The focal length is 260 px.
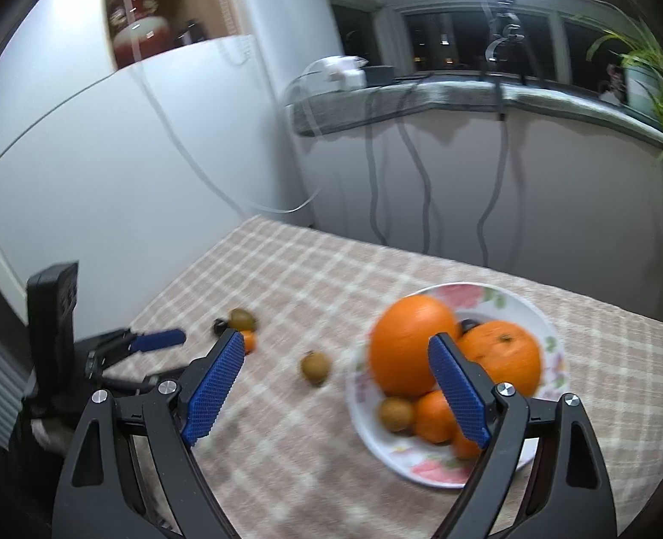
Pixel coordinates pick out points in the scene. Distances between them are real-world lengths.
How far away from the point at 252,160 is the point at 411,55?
0.908m

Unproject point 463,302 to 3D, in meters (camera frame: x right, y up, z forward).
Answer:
(0.123, -0.031, 0.222)

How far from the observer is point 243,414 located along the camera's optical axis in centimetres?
21.2

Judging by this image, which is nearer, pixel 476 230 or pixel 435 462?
pixel 435 462

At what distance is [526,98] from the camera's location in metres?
0.224

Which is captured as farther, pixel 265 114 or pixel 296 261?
pixel 265 114

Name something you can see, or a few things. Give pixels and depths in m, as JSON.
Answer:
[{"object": "loose kiwi", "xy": [316, 367], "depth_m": 0.217}, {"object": "floral plate", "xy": [525, 303], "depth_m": 0.188}]

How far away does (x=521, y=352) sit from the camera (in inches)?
5.21

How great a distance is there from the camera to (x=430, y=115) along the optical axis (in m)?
0.344

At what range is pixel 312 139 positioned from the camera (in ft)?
1.697

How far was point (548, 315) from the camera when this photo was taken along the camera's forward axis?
0.656 feet

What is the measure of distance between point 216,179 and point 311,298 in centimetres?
32.2

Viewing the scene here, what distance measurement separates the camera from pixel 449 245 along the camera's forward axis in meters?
0.493

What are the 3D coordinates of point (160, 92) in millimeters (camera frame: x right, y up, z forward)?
(-295, 300, 300)

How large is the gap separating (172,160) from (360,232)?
1.460 ft

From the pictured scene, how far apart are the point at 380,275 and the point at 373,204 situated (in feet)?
0.912

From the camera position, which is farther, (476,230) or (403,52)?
(403,52)

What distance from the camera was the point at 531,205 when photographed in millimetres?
329
